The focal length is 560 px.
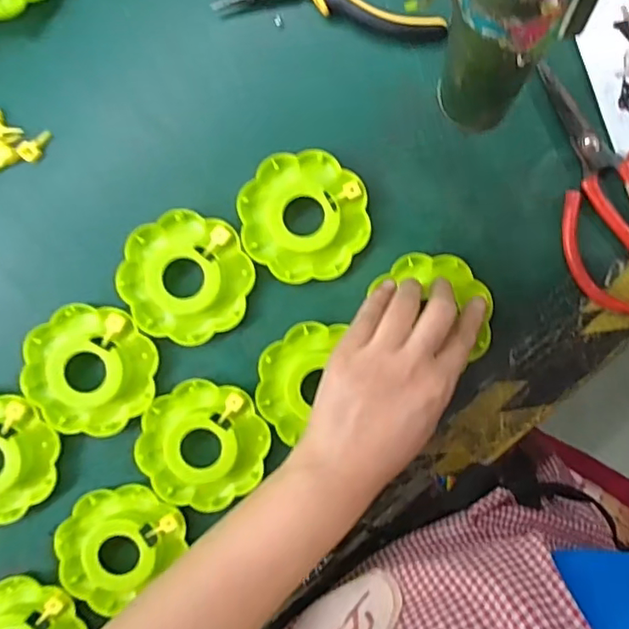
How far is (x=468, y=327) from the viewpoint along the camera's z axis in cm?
35.0

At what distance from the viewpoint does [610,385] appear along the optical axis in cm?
104.6

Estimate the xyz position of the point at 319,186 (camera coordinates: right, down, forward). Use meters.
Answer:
(0.005, -0.086, 0.372)

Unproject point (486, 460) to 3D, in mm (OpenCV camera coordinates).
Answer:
(124, 103, 391)

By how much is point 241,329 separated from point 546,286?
21.5 centimetres

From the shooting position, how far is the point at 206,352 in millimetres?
401

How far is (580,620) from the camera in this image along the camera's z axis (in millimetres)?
226

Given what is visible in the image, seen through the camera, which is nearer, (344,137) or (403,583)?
(403,583)

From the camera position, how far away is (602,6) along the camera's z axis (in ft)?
1.149

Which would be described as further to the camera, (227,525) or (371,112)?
(371,112)

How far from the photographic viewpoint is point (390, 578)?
313mm

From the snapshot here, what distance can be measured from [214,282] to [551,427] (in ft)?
3.010

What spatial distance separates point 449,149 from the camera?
37.5cm

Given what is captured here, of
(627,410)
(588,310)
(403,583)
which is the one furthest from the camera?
(627,410)

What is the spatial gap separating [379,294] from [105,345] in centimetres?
18.5

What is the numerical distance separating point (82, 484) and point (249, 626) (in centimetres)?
16.2

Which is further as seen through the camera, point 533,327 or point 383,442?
point 533,327

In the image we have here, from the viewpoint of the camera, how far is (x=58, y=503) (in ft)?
1.357

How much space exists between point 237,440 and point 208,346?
6.6 centimetres

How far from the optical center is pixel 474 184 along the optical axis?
1.236 feet

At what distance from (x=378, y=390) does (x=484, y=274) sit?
12.4cm

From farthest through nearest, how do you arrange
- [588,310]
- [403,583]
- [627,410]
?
[627,410]
[588,310]
[403,583]

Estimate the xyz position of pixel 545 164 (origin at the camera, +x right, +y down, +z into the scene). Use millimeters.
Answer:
(162, -106, 368)
